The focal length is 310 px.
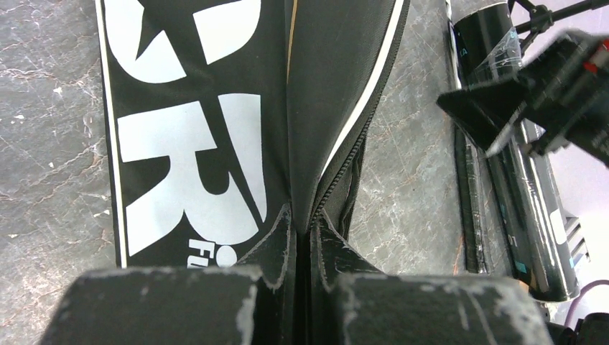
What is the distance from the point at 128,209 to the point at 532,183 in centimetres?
45.1

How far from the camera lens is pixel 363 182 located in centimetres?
32.1

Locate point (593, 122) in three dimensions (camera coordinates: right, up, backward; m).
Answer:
(0.205, 0.037, -0.221)

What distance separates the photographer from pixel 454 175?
1.319 feet

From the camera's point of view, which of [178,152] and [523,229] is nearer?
[178,152]

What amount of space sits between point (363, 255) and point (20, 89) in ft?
0.97

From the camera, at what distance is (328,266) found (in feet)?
0.26

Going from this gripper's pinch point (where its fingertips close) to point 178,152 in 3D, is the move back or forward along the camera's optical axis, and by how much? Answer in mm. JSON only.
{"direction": "forward", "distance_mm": 66}

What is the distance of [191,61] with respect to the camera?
220 mm

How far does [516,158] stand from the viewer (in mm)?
402

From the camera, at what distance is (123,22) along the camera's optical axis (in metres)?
0.21

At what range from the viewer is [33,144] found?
189 mm

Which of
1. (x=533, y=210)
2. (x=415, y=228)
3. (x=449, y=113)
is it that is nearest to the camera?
(x=449, y=113)

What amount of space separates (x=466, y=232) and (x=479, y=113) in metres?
0.19

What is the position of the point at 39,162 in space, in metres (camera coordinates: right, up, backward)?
(-0.167, 0.007, -0.190)

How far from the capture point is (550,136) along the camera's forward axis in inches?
9.35

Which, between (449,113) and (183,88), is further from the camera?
(449,113)

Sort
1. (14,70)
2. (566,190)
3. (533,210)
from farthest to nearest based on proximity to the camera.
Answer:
(566,190) > (533,210) > (14,70)

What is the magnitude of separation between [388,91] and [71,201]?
1.017 feet

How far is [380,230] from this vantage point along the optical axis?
328 mm

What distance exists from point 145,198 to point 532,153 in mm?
297

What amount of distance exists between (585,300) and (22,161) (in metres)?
0.83

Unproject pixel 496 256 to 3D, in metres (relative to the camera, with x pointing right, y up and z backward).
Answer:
(0.260, -0.116, -0.429)

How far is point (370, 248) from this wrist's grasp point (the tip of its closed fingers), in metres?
0.19

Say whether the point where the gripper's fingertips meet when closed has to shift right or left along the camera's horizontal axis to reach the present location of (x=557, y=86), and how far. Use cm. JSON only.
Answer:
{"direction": "right", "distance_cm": 16.9}

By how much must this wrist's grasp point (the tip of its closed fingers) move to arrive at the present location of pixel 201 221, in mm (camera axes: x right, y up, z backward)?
(-74, -15, -68)

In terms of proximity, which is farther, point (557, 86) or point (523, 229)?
point (523, 229)
